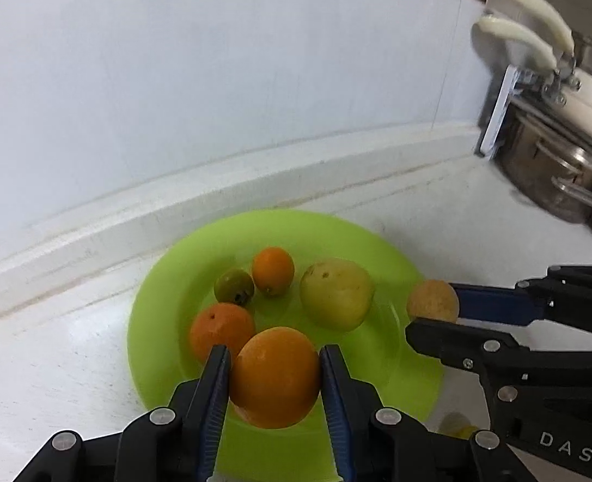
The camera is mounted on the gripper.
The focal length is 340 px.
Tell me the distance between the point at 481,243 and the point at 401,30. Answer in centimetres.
Just about 24.1 cm.
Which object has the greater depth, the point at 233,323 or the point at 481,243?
That would be the point at 481,243.
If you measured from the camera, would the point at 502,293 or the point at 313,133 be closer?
The point at 502,293.
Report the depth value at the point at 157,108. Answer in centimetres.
The camera is 21.9 cm from the point at 157,108.
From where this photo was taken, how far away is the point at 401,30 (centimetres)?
Approximately 28.5 cm.
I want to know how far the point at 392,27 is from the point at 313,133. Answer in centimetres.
14.3 cm
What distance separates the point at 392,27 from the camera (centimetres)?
Roughly 27.9 cm.
